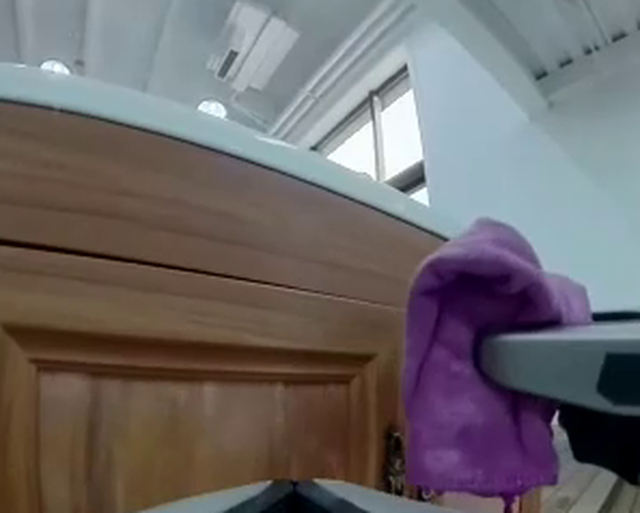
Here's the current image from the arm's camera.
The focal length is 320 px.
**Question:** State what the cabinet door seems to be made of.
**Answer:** The cabinet door seems to be made of wood.

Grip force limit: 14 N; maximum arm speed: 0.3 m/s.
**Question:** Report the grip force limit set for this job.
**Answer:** 14 N

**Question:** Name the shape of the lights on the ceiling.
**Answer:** Round

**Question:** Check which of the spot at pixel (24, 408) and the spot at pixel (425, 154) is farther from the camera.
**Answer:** The spot at pixel (425, 154).

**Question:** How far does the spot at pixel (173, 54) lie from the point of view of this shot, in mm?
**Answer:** About 4934 millimetres.

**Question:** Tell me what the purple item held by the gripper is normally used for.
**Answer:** It is normally used for wiping or drying surfaces.

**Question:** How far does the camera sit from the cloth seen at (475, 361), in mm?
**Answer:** About 141 millimetres.

